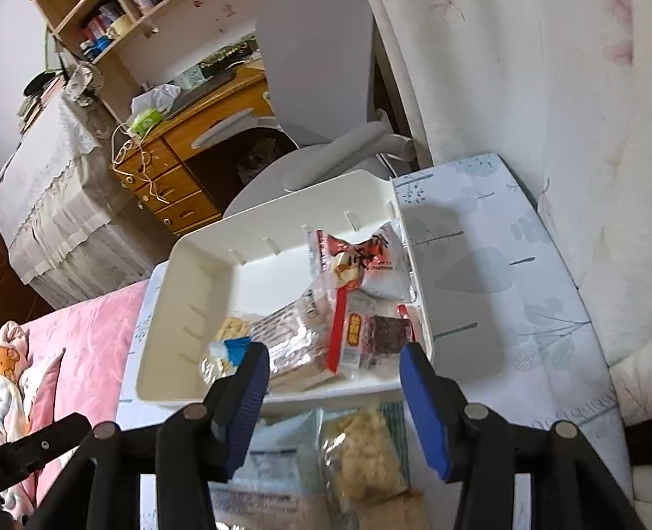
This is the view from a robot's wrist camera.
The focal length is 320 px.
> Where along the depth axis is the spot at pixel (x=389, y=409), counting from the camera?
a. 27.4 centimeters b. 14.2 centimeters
a
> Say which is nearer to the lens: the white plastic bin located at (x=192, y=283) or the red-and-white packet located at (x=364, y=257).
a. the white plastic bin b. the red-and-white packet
b
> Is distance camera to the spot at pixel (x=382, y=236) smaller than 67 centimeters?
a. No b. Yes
b
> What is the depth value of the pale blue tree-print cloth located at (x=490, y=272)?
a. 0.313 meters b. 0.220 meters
a
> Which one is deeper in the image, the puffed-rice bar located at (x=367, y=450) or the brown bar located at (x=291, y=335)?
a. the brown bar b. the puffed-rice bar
a
